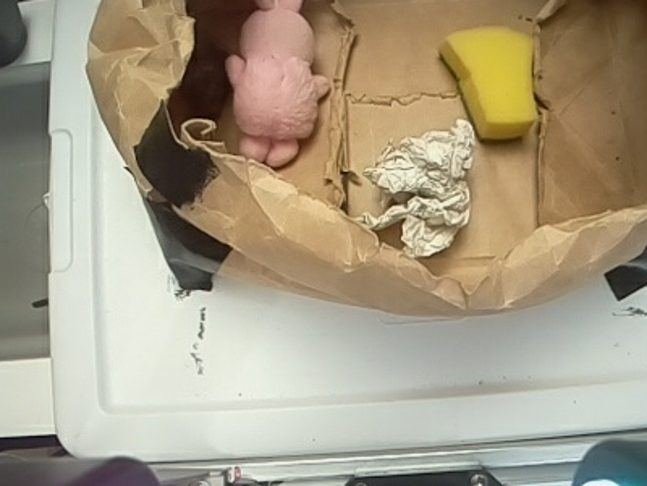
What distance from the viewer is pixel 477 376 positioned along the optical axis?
0.273 meters

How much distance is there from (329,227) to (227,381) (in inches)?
5.97

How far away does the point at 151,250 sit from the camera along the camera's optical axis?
0.993 feet

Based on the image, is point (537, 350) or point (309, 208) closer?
point (309, 208)

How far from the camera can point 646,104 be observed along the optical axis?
0.937 feet

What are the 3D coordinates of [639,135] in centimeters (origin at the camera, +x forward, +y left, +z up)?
(28.6, -17.4, 6.1)

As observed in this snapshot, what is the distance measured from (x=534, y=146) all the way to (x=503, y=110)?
0.037m

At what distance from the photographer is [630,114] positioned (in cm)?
29.0

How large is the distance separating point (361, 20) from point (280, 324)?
0.590 feet

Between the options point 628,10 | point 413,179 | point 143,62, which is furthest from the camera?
point 628,10

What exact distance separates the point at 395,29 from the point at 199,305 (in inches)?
7.51

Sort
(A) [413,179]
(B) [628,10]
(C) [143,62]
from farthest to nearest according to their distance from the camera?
(B) [628,10] → (A) [413,179] → (C) [143,62]

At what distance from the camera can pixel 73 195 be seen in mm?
313

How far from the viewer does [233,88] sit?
27.9cm

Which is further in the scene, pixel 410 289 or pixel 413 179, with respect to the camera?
pixel 413 179

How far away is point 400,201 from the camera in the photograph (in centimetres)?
25.7

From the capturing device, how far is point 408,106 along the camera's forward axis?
0.301 meters

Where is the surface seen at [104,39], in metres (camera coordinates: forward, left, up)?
(0.218, 0.086, 0.080)

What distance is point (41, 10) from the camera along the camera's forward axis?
35.9 centimetres

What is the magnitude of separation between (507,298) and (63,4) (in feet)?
1.077

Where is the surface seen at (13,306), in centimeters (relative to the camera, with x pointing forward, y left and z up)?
(38.3, 22.3, -4.5)

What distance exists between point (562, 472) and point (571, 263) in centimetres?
15.6

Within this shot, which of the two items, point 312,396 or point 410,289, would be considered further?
point 312,396
